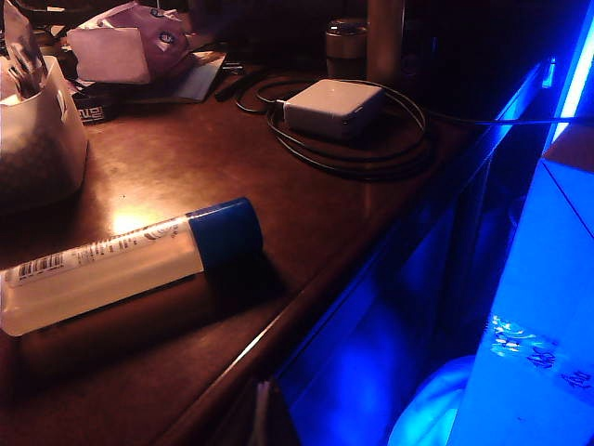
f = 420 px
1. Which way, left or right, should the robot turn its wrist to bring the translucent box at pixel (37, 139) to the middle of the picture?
left
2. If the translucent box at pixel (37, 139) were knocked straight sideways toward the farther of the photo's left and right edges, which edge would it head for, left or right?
right
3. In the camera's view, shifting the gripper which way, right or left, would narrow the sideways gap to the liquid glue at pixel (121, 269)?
left
